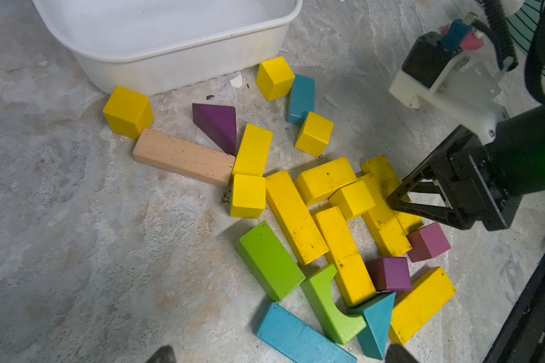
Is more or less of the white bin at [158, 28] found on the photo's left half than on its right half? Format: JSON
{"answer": "more"}
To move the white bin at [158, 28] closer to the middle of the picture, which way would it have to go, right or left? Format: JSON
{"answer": "right"}
